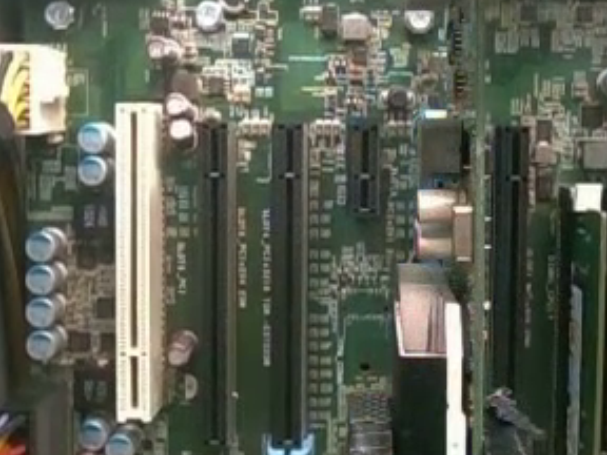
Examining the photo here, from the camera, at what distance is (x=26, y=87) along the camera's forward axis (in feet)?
0.70

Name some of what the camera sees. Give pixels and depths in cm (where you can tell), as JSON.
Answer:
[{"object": "gpu", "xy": [428, 409]}, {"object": "motherboard", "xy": [336, 91], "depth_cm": 23.2}]

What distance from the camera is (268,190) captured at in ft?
0.77

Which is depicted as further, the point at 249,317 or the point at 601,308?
the point at 249,317

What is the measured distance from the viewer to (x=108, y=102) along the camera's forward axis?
0.24 m

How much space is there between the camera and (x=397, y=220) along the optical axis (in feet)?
0.77

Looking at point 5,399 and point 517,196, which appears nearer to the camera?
point 517,196

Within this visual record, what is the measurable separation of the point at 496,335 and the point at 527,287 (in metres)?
0.02

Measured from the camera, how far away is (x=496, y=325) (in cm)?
23.3

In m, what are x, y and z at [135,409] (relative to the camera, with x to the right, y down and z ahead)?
(-0.044, 0.048, 0.232)

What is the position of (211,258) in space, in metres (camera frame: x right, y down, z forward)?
(-0.025, 0.008, 0.236)

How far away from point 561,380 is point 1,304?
15.9 cm

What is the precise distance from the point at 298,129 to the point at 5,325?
0.327 ft

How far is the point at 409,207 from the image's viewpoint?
0.23 metres

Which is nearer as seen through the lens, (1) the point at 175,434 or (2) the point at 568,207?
(2) the point at 568,207

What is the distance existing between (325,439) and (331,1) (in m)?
0.12

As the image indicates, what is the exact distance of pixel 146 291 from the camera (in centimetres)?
23.1

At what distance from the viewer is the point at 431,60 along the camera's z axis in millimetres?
229
